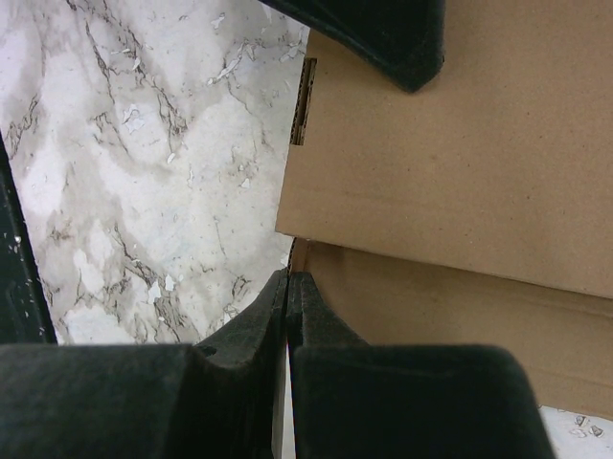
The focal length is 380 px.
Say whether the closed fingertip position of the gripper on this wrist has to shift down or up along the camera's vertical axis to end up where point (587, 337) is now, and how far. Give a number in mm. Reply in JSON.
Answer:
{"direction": "down", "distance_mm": 22}

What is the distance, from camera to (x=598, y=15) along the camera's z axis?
0.359ft

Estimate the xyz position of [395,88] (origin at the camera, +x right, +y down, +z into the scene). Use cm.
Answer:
(2.8, -4.6, 12.0)

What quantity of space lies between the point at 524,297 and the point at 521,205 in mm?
50

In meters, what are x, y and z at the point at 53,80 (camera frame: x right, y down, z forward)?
(-0.146, -0.086, 0.213)

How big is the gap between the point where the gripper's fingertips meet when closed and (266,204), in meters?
0.053

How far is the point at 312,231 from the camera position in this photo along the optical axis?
0.126m

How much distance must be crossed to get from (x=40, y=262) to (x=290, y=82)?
0.180m

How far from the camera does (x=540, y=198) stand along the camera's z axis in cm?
11.3

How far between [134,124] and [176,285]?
9.0 cm

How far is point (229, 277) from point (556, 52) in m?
0.162

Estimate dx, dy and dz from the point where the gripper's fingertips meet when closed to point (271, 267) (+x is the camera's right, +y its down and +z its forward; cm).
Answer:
(-1.2, 0.0, 4.1)

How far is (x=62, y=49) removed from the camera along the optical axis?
0.691 feet

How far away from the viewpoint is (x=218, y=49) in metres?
0.190

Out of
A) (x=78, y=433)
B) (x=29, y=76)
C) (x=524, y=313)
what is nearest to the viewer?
(x=78, y=433)

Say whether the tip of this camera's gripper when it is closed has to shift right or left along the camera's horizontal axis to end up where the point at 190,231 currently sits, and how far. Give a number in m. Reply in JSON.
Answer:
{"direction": "left", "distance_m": 0.056}

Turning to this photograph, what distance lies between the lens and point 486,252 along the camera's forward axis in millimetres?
116

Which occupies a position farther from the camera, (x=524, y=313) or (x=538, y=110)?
(x=524, y=313)

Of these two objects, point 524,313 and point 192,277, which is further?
point 192,277

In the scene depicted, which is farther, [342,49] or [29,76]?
[29,76]

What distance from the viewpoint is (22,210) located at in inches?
8.80

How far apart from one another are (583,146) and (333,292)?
101 mm

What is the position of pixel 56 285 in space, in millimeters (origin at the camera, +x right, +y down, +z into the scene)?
(-149, 32, 220)

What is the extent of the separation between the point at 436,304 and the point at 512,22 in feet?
0.333

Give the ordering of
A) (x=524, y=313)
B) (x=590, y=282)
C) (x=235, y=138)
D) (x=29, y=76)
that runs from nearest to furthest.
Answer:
(x=590, y=282), (x=524, y=313), (x=235, y=138), (x=29, y=76)

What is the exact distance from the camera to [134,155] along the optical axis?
20.4 centimetres

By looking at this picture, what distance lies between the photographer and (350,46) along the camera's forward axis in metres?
0.108
